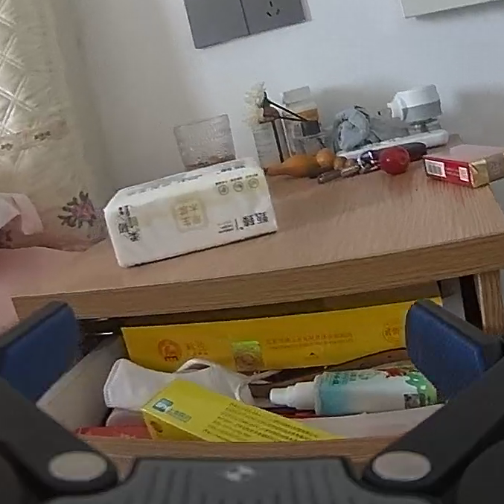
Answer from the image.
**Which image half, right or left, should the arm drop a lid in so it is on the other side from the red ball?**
left

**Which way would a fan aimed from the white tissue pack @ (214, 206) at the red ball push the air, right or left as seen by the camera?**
right

